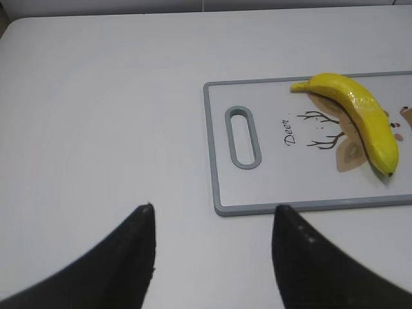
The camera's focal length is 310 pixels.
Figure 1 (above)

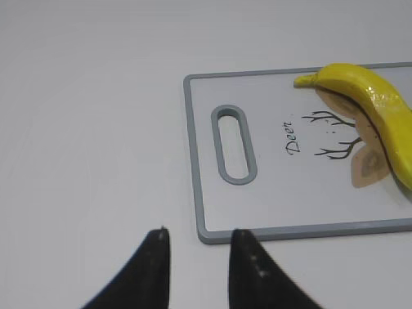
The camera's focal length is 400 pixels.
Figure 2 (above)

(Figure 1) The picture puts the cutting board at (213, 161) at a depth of 41.4 cm.
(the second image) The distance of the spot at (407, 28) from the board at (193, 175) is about 39.0 cm.
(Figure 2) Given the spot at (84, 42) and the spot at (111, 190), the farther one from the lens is the spot at (84, 42).
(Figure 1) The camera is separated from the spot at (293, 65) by 53.8 cm.
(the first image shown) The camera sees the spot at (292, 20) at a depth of 62.2 cm.
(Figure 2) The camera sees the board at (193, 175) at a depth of 41.5 cm.
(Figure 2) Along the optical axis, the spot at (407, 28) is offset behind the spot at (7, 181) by 16.5 cm.
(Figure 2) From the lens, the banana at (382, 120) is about 43.2 cm away.
